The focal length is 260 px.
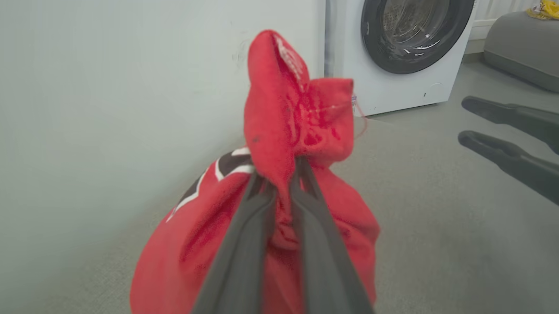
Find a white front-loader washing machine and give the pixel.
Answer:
[402,29]

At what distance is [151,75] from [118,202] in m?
0.265

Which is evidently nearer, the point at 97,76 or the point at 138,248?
the point at 138,248

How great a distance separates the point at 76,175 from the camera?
458mm

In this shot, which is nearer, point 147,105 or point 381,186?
point 381,186

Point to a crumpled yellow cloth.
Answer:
[557,9]

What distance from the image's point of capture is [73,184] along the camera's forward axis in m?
0.457

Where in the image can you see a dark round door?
(418, 13)

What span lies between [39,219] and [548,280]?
0.735m

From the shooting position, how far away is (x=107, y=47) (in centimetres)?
42.9

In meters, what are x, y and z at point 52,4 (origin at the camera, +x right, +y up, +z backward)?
(-0.329, 0.221, -0.355)

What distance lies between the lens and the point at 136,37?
459 mm

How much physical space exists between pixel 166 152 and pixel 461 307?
577 millimetres

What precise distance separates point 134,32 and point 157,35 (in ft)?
0.139

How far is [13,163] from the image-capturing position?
383mm

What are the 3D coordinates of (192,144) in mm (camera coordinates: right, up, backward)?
(-212, 31, -635)

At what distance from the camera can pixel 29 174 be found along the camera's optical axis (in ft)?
1.322

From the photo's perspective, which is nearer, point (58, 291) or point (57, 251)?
point (58, 291)

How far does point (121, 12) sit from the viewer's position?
0.428 meters

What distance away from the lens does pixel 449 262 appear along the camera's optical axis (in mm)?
295
